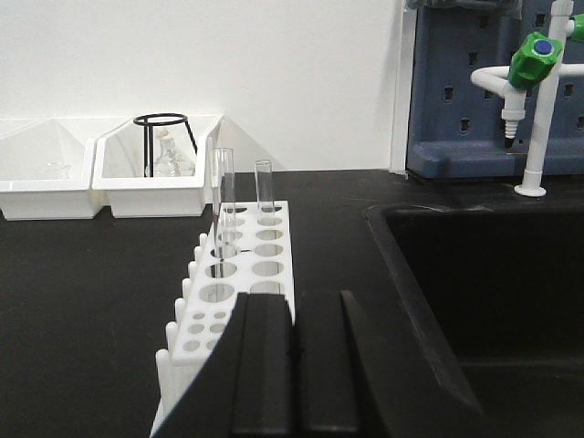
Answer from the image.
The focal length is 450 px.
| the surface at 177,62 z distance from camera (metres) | 0.79 |
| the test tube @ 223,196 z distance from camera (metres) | 0.34 |
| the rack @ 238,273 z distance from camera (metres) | 0.32 |
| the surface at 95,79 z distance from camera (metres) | 0.80 |
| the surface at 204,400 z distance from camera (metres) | 0.07 |
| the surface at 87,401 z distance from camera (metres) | 0.34 |
